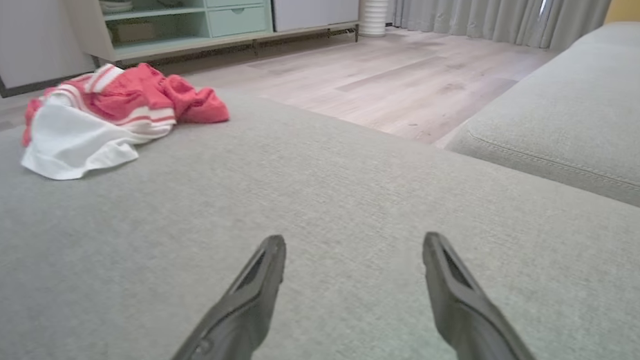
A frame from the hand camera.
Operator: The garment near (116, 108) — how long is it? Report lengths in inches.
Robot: around 6.4 inches
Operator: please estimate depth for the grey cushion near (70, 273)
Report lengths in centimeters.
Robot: around 19.5 centimeters
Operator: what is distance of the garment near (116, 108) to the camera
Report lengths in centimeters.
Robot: around 32.0 centimeters
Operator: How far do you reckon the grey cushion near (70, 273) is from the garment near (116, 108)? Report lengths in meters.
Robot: around 0.195 meters
